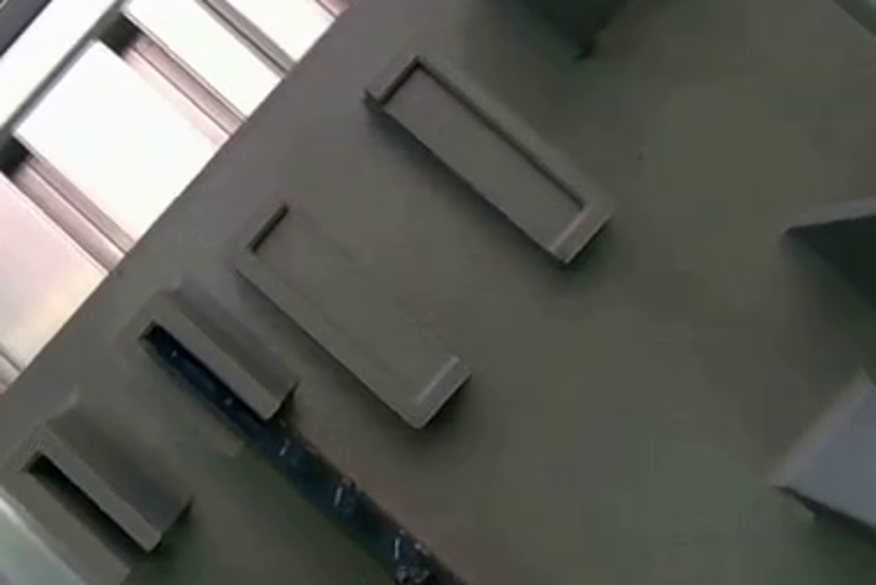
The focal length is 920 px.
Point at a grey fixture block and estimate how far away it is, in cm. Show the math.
Location: (431, 100)
Opposite edges: (393, 67), (592, 235)
Apparent size = √((592 - 393)² + (235 - 67)²) = 260 px
True size ≈ 5.6 cm
Depth = focal length × true size / apparent size = 920 × 5.6 / 260 = 19.8 cm
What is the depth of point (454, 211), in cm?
20.8
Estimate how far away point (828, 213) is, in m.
0.189
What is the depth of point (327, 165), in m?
0.211
